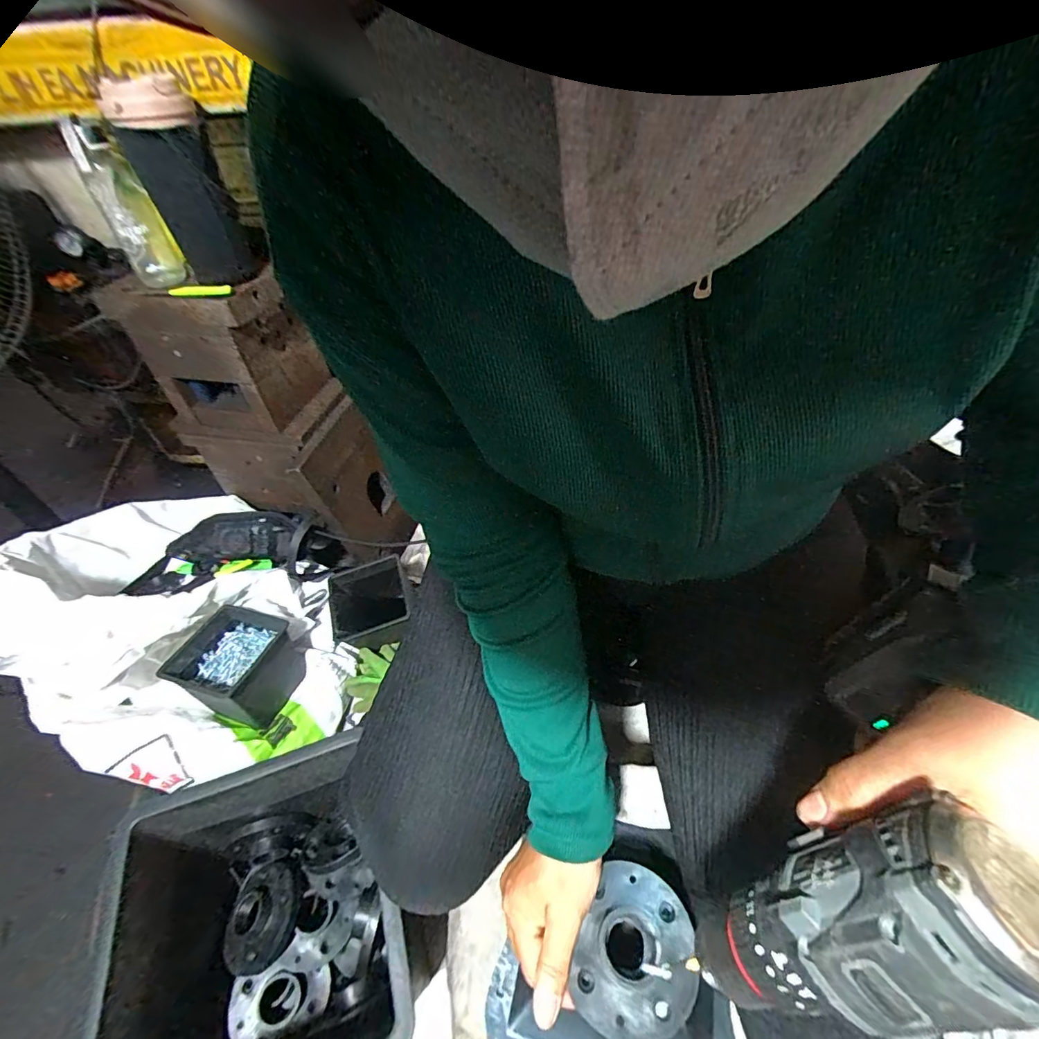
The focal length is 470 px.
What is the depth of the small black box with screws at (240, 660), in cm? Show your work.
Endpoints: (190, 636), (289, 700)
True size ≈ 17.7 cm
Apparent size = √((289 - 190)² + (700 - 636)²) = 118 px
Depth = focal length × true size / apparent size = 470 × 17.7 / 118 = 70.5 cm
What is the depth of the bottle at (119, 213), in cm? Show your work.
Endpoints: (77, 119), (173, 289)
True size ≈ 25.9 cm
Apparent size = √((173 - 77)² + (289 - 119)²) = 195 px
Depth = focal length × true size / apparent size = 470 × 25.9 / 195 = 62.4 cm
